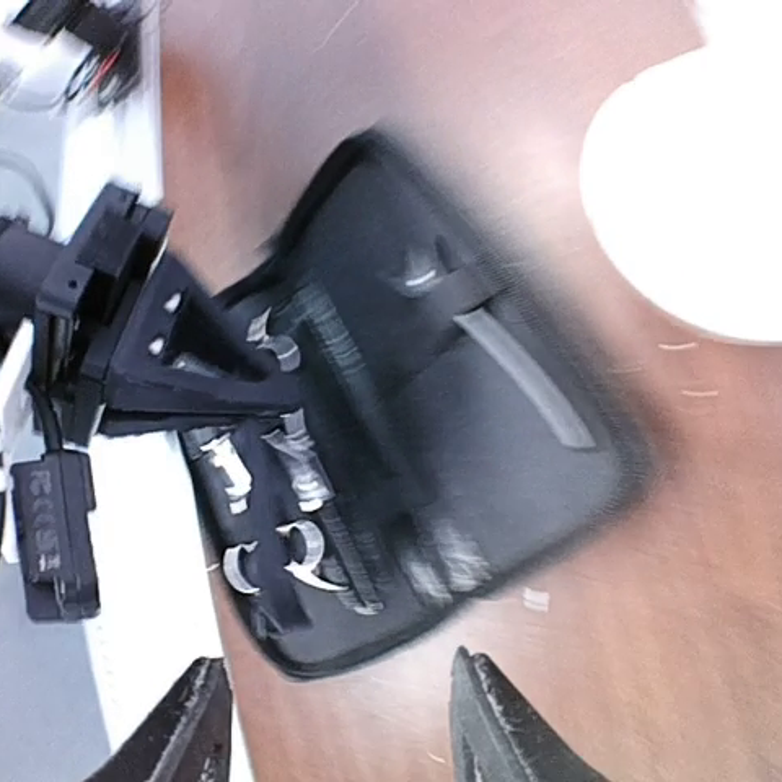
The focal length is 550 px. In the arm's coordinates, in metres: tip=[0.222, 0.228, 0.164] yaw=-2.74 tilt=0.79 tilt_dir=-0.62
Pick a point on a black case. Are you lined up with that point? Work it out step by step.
Black case: pixel (470, 481)
Where the gripper would land if it went straight down: (502, 586)
Gap right in the image ≈ -0.012 m
Gap up in the image ≈ 0.046 m
Image right, in the arm's axes = (cos(yaw), sin(yaw)) = (cos(-2.74), sin(-2.74)) = (-0.920, -0.391)
Image up, in the arm's axes = (-sin(yaw), cos(yaw)) = (0.391, -0.920)
Move = gap right × image right + gap up × image up = -0.012 × (-0.920, -0.391) + 0.046 × (0.391, -0.920) = (0.029, -0.038) m
New position = tip + move = (0.222, 0.228) + (0.029, -0.038) = (0.251, 0.190) m
Distance to move = √(0.029² + (-0.038)²) = 0.048 m
Lined up (within 0.02 m)? 0.048 ≥ 0.02, so no
